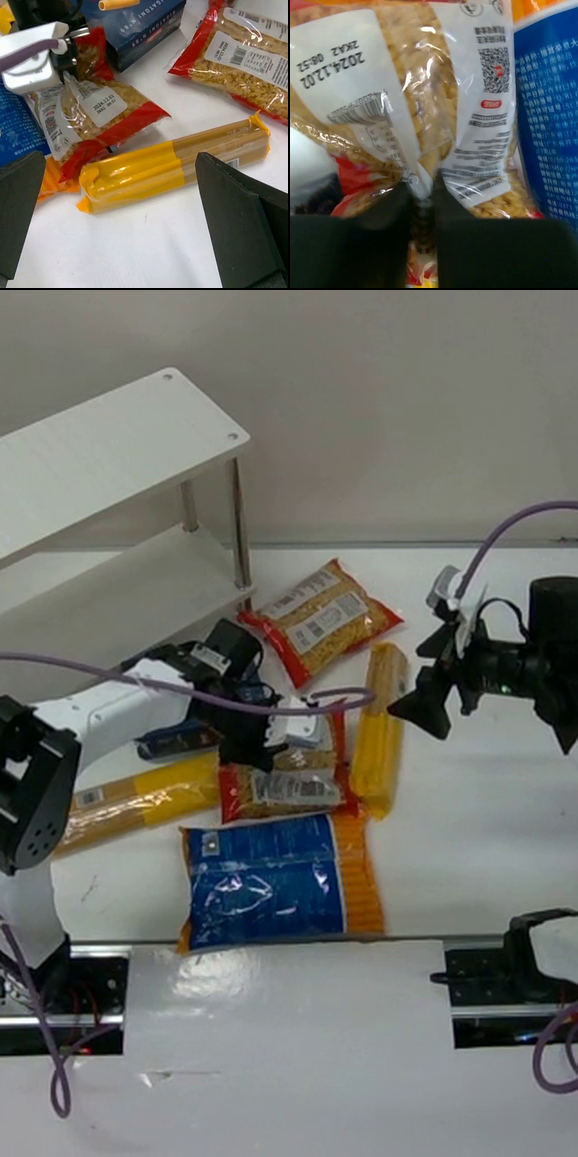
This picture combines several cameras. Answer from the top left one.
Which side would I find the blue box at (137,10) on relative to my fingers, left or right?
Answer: right
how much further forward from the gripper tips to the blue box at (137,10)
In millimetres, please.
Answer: 295mm
